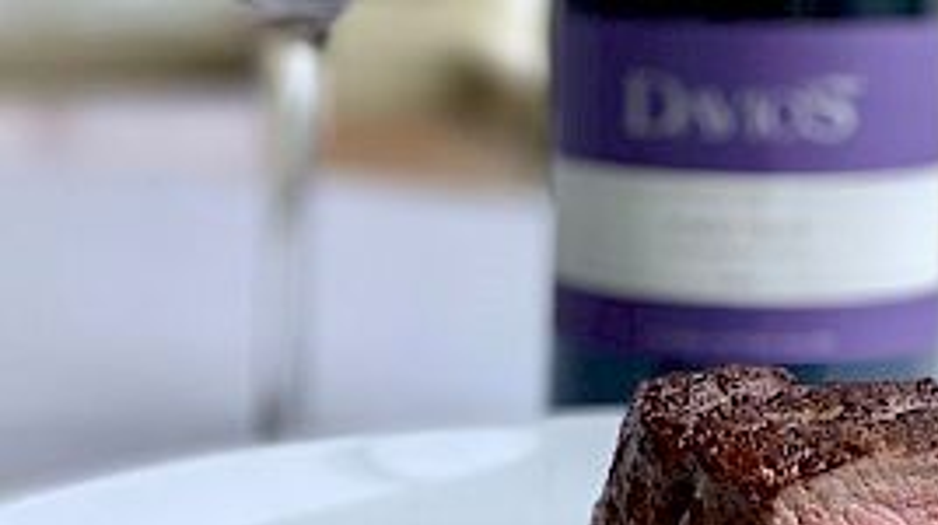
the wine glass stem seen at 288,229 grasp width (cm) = 0.9
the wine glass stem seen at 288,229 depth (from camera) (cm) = 95.8
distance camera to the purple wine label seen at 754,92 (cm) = 85.0
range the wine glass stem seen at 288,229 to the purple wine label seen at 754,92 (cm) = 14.5
